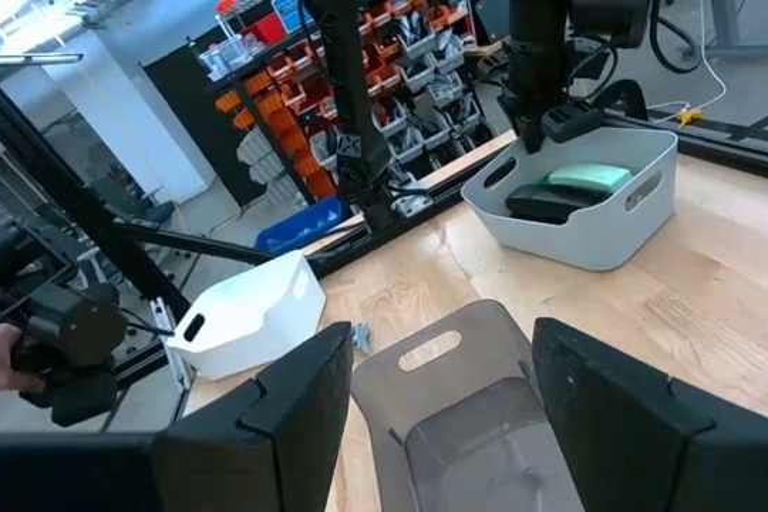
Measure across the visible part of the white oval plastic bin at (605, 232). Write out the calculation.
Real size ~ 22.2 cm
Edge pixels: (465, 199), (673, 199)
Size in pixels = 673 - 465 = 208 px
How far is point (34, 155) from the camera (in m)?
0.607
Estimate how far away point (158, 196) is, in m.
4.524
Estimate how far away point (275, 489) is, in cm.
5.9
